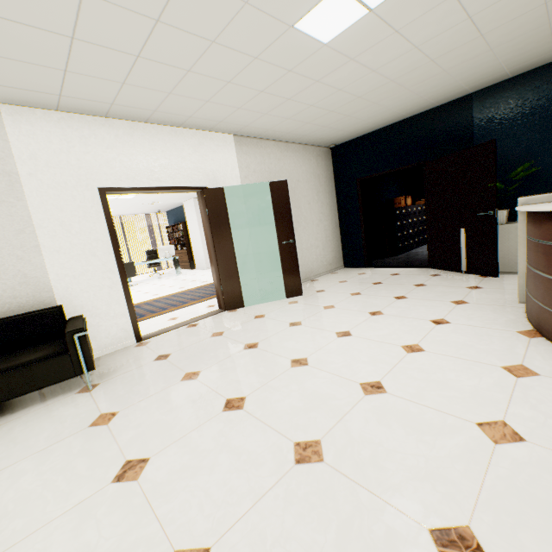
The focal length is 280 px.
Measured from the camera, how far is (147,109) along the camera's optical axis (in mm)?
3537

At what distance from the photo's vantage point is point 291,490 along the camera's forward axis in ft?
4.50

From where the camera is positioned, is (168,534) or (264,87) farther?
(264,87)

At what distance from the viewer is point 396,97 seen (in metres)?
4.32

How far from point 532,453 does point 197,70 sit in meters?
3.97

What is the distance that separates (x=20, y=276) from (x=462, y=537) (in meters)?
4.20

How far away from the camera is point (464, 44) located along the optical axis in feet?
10.3

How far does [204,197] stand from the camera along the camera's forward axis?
178 inches

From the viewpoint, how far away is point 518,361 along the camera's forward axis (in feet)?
6.97

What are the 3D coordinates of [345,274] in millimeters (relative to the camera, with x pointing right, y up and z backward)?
(1601, 30, -6363)

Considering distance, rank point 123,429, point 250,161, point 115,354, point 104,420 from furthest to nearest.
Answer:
point 250,161, point 115,354, point 104,420, point 123,429

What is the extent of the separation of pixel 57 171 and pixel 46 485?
3202 mm

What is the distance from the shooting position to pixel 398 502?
124 centimetres

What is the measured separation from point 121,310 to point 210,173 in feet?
8.38

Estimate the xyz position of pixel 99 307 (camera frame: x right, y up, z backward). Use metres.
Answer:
(-2.29, -0.41, -3.58)

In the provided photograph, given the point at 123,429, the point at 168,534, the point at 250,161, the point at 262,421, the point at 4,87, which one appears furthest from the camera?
the point at 250,161

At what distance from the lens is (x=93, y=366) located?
2.75 m

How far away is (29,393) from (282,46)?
4.32m

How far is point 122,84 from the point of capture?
293 cm

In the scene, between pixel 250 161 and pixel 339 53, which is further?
pixel 250 161

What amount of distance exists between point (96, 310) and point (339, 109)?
15.3 ft

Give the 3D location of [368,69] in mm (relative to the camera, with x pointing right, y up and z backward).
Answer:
(1134, 2526, -3375)

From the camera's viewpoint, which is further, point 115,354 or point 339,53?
point 115,354
